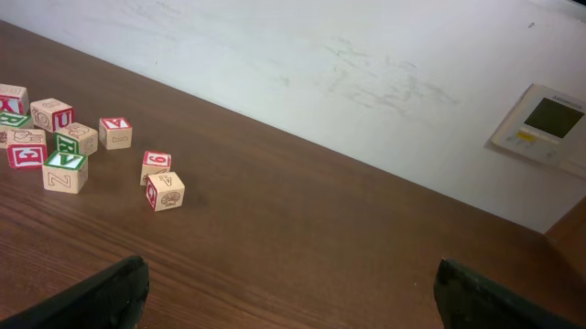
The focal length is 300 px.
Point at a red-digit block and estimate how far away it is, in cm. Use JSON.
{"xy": [157, 164], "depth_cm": 34.7}
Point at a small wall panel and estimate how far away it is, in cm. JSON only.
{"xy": [542, 126], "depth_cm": 55.0}
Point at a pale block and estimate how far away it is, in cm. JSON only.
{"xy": [166, 191], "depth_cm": 31.9}
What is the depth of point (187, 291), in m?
0.261
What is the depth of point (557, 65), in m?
0.513
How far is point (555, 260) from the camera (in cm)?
57.0
